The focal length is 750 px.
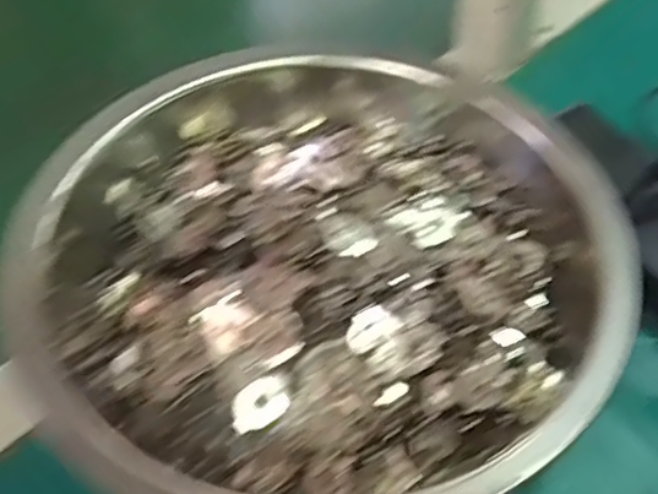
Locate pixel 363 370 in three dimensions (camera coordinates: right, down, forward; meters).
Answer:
(0.014, 0.049, 0.292)

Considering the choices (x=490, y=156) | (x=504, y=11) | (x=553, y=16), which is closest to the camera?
(x=490, y=156)

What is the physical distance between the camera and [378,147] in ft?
1.30

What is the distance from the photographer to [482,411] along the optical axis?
305 millimetres

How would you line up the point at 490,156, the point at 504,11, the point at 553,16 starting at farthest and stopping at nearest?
the point at 553,16 → the point at 504,11 → the point at 490,156

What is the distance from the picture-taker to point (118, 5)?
0.73 metres

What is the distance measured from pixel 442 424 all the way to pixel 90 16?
57.2 cm

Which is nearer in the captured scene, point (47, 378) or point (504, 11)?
point (47, 378)

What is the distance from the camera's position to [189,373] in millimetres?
300

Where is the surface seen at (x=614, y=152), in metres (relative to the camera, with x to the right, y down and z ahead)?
(0.180, -0.059, 0.454)

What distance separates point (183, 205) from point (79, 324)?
71 mm

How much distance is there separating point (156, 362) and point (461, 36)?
0.32 meters

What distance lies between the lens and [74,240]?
398 mm

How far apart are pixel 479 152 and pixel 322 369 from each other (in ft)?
0.55

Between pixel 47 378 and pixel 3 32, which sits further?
pixel 3 32

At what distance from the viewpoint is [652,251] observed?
37.7cm

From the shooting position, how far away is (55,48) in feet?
2.35

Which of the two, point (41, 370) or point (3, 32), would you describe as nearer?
point (41, 370)

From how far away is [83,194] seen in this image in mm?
424

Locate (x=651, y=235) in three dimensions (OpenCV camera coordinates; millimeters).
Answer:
(173, -6, 382)

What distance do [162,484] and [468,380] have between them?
5.08 inches

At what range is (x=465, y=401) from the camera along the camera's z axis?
1.007ft

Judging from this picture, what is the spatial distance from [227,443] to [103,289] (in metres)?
0.11
